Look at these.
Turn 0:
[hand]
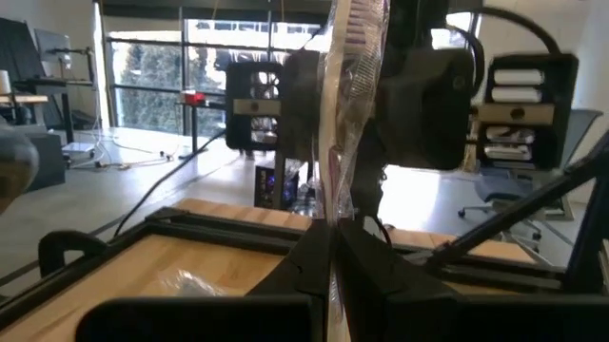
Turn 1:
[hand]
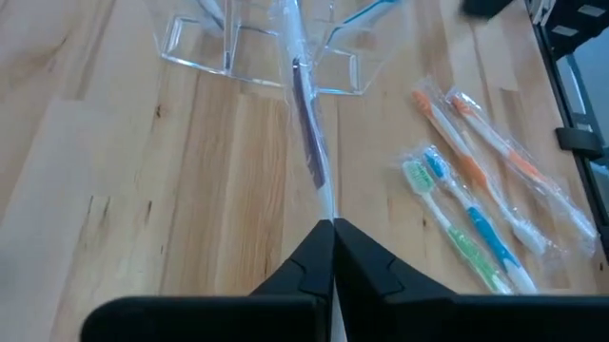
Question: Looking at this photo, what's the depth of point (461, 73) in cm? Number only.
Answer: 33.4

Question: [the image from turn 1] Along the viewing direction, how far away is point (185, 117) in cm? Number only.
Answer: 23.9

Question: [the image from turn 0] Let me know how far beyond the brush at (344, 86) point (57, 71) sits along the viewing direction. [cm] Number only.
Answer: 336.6

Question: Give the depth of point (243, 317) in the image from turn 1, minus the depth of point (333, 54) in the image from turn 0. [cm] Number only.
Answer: -7.3

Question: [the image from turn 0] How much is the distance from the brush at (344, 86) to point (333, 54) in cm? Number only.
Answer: 1.2

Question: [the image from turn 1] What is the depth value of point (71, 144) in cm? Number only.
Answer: 21.2

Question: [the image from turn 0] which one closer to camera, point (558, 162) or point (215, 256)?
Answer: point (558, 162)

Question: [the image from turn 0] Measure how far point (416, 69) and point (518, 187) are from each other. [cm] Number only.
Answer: 240.5

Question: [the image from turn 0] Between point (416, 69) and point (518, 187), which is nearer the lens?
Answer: point (416, 69)

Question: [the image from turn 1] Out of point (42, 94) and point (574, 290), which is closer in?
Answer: point (42, 94)

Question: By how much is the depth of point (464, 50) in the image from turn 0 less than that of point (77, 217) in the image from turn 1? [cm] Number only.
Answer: 5.5

